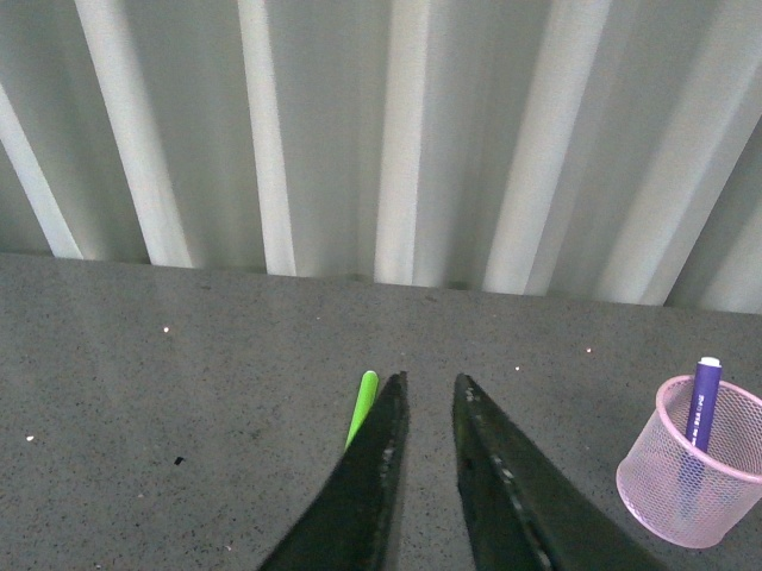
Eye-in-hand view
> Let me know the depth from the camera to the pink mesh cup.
About 330 mm.
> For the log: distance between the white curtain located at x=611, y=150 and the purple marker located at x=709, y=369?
About 295 mm.
